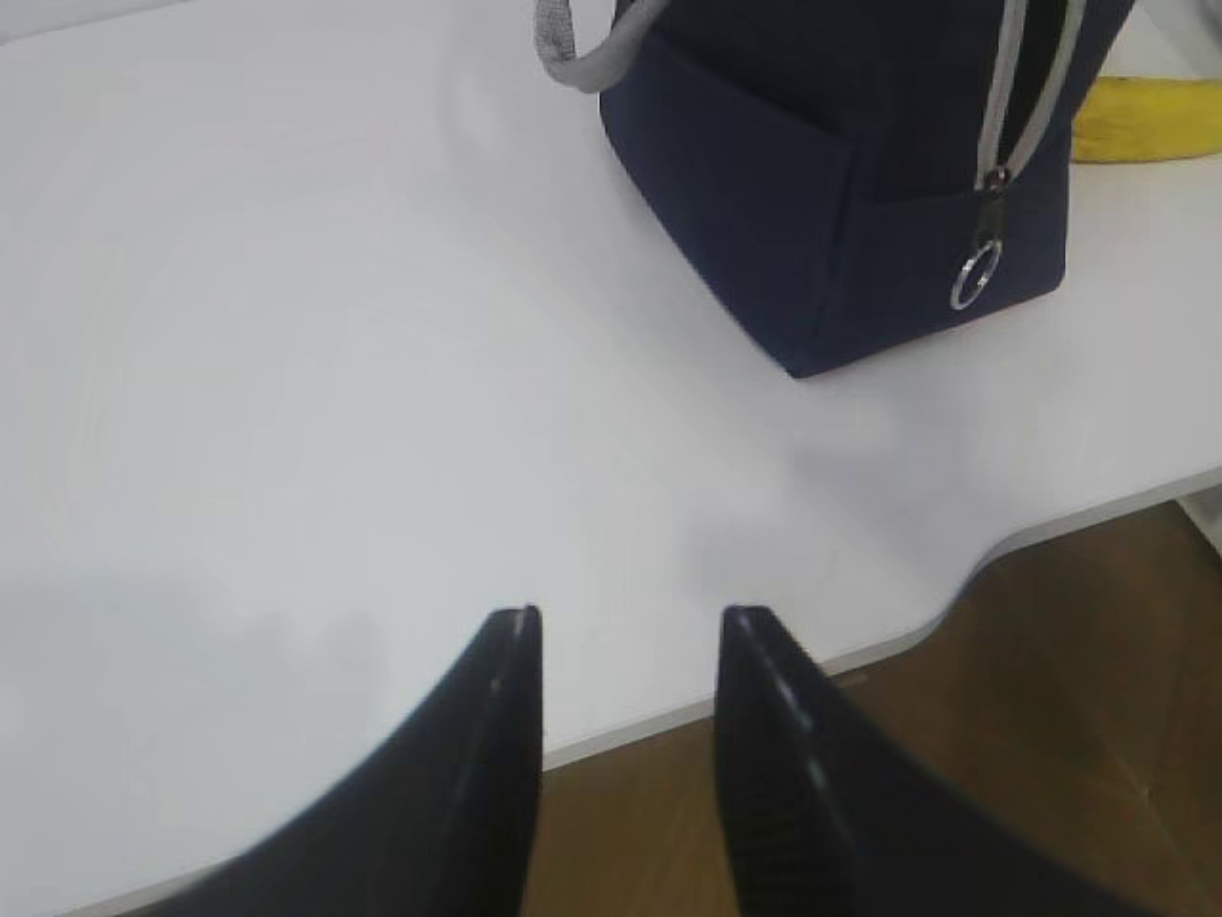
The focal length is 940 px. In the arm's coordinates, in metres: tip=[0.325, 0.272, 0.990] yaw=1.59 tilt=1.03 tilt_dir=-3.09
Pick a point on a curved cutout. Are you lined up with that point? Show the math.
Curved cutout: pixel (955, 595)
Spot straight below the gripper: below the image
Error right in the image ~ 0.118 m
Error up in the image ~ 0.125 m
Image right, in the arm's axes = (cos(yaw), sin(yaw)) = (cos(1.59), sin(1.59)) = (-0.019, 1.000)
Image up, in the arm's axes = (-sin(yaw), cos(yaw)) = (-1.000, -0.019)
Move = error right * image right + error up * image up = 0.118 * (-0.019, 1.000) + 0.125 * (-1.000, -0.019) = (-0.127, 0.116) m
New position = tip + move = (0.325, 0.272) + (-0.127, 0.116) = (0.198, 0.388) m
Length of the move = sqrt((-0.127)**2 + 0.116**2) = 0.172 m
Lined up (within 0.02 m)? 0.172 >= 0.02, so no
